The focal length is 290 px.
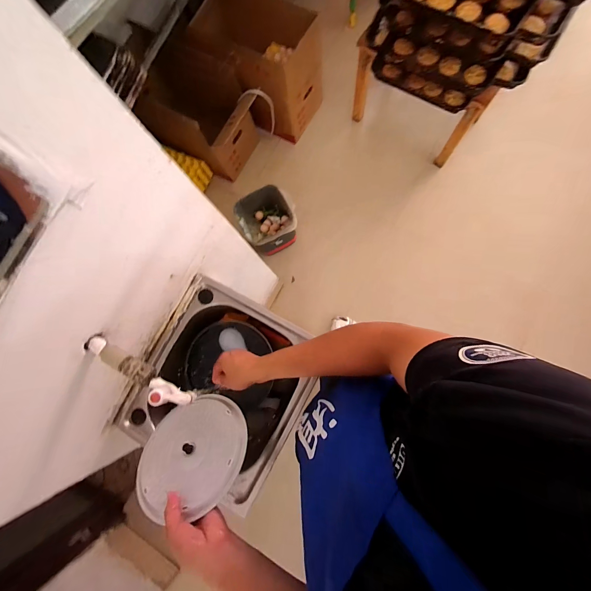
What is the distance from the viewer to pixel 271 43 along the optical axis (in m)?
1.476

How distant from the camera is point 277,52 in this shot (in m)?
1.410

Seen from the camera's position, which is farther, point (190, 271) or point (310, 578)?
point (190, 271)

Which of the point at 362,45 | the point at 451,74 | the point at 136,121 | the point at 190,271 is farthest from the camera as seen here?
the point at 362,45

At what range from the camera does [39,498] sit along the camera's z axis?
56.4 centimetres

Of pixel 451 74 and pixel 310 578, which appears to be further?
pixel 451 74

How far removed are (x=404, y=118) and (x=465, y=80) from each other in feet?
2.001

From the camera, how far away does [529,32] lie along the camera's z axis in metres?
0.828

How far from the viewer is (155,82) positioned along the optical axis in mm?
1393

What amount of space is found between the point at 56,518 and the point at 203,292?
1.216 metres

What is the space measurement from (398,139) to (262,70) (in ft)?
2.682

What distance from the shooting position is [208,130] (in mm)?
1752

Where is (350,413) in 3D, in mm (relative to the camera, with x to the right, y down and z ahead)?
(80, 171, 421)

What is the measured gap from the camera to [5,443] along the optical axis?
43.7 cm

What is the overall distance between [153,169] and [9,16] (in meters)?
0.213

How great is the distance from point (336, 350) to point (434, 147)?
1611 mm

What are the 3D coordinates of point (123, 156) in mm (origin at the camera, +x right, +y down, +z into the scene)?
(-240, -194, 405)

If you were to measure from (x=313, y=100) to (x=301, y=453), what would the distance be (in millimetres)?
1610

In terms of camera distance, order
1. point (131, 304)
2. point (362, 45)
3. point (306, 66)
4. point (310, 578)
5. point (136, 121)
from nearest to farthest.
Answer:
point (310, 578), point (136, 121), point (131, 304), point (362, 45), point (306, 66)

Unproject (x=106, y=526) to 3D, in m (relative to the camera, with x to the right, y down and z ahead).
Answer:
(-0.846, 1.036, 1.304)

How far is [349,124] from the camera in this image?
5.203 ft

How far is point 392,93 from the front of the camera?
59.90 inches

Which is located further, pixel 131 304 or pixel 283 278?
pixel 283 278
